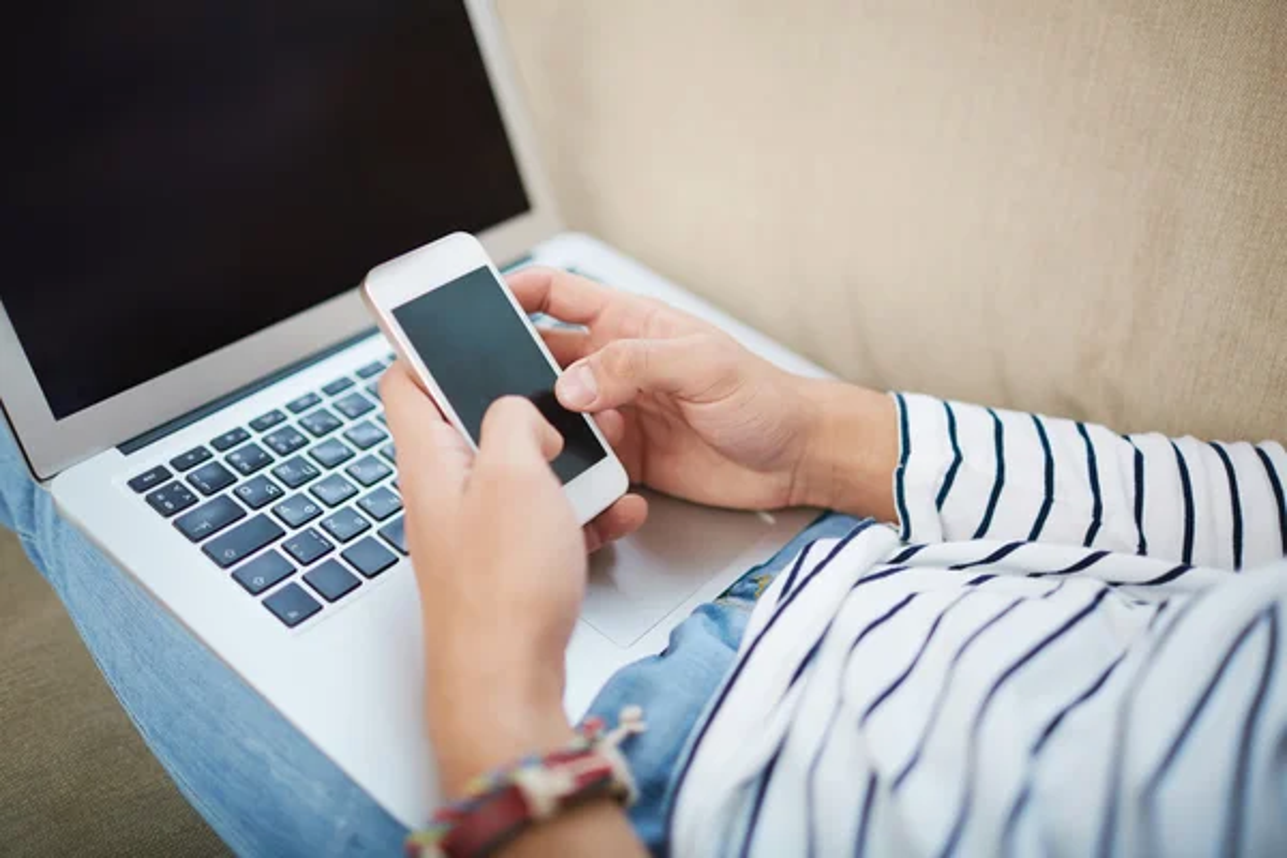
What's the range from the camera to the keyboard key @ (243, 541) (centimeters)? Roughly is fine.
It's 56 cm away.
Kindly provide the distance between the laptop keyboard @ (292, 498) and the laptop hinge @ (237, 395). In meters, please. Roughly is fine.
Roughly 0.08 m in a straight line.
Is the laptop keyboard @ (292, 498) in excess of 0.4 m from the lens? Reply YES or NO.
YES
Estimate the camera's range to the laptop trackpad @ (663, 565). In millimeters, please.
Its depth is about 598 mm.
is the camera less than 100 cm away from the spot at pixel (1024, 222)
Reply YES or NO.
YES
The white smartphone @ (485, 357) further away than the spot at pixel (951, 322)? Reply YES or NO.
NO
